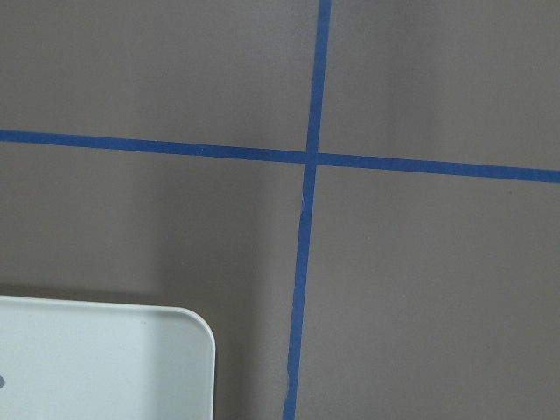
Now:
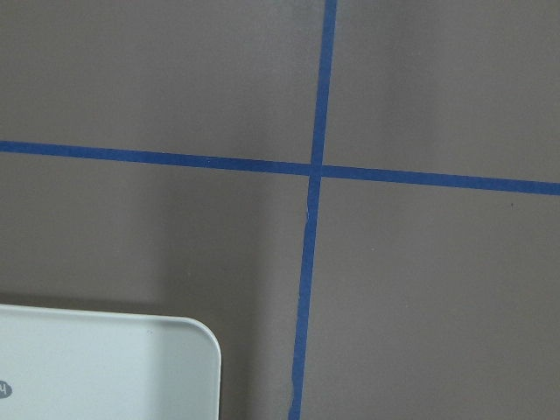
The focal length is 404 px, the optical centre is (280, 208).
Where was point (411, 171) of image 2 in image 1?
[408, 158]
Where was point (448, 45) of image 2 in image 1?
[446, 29]
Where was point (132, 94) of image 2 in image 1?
[124, 81]
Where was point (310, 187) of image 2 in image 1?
[305, 175]
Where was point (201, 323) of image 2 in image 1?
[195, 313]
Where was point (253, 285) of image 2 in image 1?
[247, 275]
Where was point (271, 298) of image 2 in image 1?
[266, 288]
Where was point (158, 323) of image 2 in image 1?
[152, 313]
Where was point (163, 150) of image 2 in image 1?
[156, 138]
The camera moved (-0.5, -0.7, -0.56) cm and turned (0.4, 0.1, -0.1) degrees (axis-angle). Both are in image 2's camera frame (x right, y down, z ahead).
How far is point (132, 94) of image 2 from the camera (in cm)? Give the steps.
Same point in image 1: (124, 81)
Lens distortion: small
With the camera's turn undone = (124, 81) rotated by (-0.4, -0.1, 0.1) degrees = (124, 84)
Shift in y = 84 - 94 = -10 px
Pixels from centre = 84 - 208 = -124 px
Depth = (focal length * move down - pixels from centre * move ahead) / shift = (404 * (-0.7) - (-124) * (-0.56)) / (-10) = (-282.8 - 69.44) / (-10) = -352.24 / (-10) = 35.2 cm
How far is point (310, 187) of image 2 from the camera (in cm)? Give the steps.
Same point in image 1: (305, 175)
Lens distortion: small
With the camera's turn undone = (305, 175) rotated by (-0.4, -0.1, 0.1) degrees = (304, 178)
Shift in y = 178 - 187 = -9 px, too small to triangulate
Depth by eye ~ 34.6 cm
